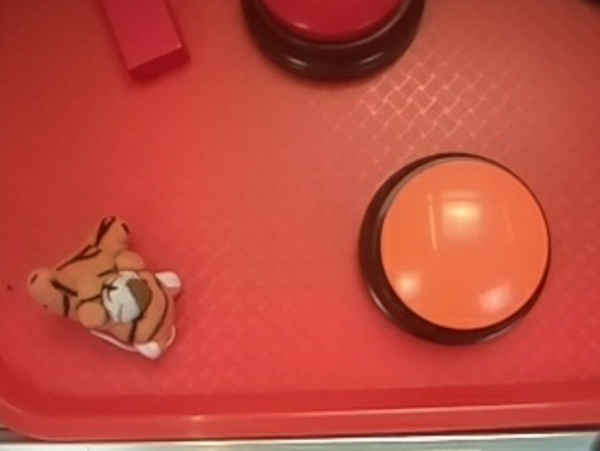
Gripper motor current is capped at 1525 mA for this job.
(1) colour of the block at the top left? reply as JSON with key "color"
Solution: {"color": "red"}
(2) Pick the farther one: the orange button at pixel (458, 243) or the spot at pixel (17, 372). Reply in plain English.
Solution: That would be the spot at pixel (17, 372).
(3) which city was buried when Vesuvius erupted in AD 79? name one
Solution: Pompeii was buried by the eruption.
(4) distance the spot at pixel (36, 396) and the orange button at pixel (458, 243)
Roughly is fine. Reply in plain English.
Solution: Around 20 cm.
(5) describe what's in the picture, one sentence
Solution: A red tray holds a small tiger plush toy, an orange dome button, a red dome button and a red block, the last two partly cut off at the top.
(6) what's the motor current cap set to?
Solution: The gripper motor current is capped at 1525 mA.
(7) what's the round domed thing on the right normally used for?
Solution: pressing to trigger something
